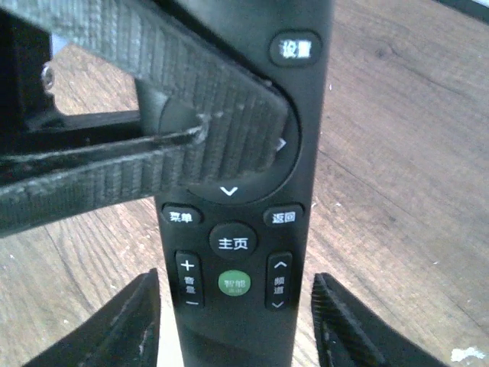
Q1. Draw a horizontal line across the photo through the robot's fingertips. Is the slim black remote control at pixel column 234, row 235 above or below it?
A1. above

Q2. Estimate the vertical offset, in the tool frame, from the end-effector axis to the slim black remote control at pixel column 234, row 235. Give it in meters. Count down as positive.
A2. -0.027

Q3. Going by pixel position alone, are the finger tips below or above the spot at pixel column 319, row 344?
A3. above

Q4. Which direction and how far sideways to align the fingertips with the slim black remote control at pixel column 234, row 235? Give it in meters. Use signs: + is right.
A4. -0.004

